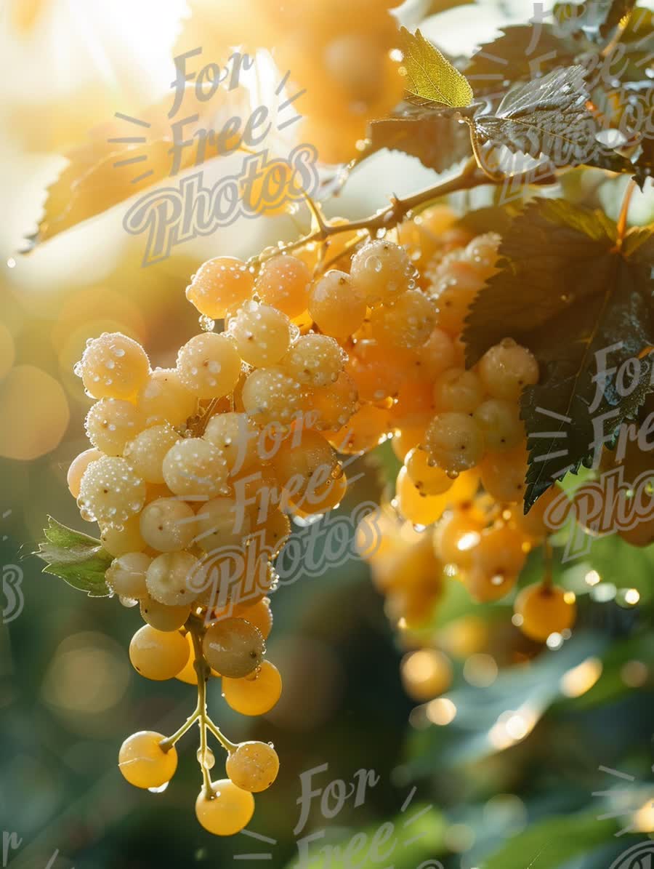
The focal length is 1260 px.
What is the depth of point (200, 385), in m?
0.236
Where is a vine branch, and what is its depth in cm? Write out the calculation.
Location: (408, 205)
Edge pixels: (248, 262), (556, 177)
Apparent span = sqrt((556 - 248)^2 + (262 - 177)^2) = 320 px
Physical span: about 6.7 cm
Depth = focal length * physical span / apparent span = 1260 * 6.7 / 320 = 26.4 cm
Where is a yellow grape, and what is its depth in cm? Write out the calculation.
Location: (147, 760)
Edge pixels: (123, 742), (171, 778)
Apparent span = sqrt((171 - 123)^2 + (778 - 742)^2) = 60 px
Physical span: about 1.2 cm
Depth = focal length * physical span / apparent span = 1260 * 1.2 / 60 = 25.2 cm
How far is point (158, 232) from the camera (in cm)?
31.5
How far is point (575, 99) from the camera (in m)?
0.231
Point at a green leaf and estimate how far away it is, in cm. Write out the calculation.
Location: (551, 121)
Edge pixels: (477, 116), (630, 161)
Apparent span = sqrt((630 - 477)^2 + (161 - 116)^2) = 159 px
Physical span: about 3.0 cm
Depth = focal length * physical span / apparent span = 1260 * 3.0 / 159 = 23.8 cm
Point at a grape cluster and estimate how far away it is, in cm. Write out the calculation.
Location: (281, 463)
Edge pixels: (120, 767), (468, 237)
Apparent span = sqrt((468 - 120)^2 + (767 - 237)^2) = 634 px
Physical span: about 12.4 cm
Depth = focal length * physical span / apparent span = 1260 * 12.4 / 634 = 24.6 cm
